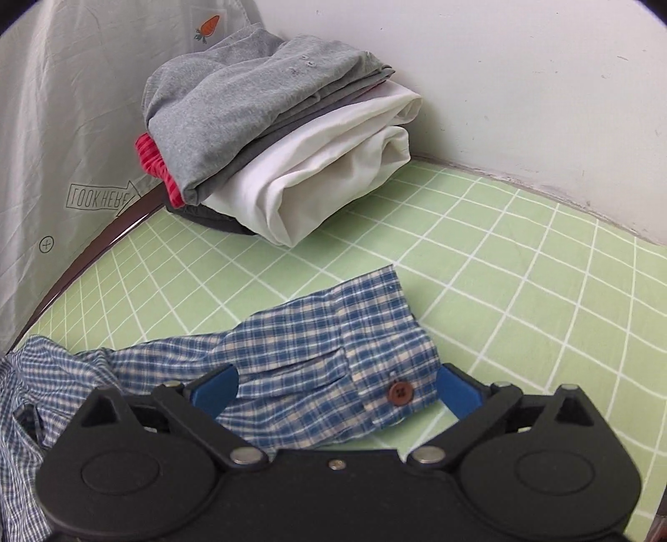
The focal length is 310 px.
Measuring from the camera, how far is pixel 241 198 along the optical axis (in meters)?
0.208

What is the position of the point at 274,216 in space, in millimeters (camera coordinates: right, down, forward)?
(-46, -50, 208)

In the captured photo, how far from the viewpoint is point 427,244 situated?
24.6cm

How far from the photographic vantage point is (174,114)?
0.217 meters

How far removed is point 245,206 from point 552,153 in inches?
11.30

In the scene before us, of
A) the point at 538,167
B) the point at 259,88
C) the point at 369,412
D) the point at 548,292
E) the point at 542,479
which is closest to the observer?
the point at 542,479

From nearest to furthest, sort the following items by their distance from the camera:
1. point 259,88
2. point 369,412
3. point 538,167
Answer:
point 369,412
point 259,88
point 538,167

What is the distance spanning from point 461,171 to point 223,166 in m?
0.256

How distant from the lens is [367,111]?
0.238m

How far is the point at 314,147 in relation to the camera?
0.721 feet

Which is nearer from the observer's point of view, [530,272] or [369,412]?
[369,412]

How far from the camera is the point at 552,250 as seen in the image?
0.210 meters

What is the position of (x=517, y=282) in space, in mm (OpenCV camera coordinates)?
(127, -5, 197)

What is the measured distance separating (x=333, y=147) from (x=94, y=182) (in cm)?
36.9

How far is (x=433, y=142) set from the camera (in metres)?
0.333

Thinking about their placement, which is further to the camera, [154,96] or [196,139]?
[154,96]

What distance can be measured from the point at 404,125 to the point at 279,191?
23.4cm

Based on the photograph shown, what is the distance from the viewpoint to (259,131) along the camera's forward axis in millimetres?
204

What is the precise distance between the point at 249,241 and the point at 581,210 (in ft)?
1.127

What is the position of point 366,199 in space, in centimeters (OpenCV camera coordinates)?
(2.7, -9.3, 31.2)

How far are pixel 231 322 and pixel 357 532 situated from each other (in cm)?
21.4

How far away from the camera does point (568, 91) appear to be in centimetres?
17.5
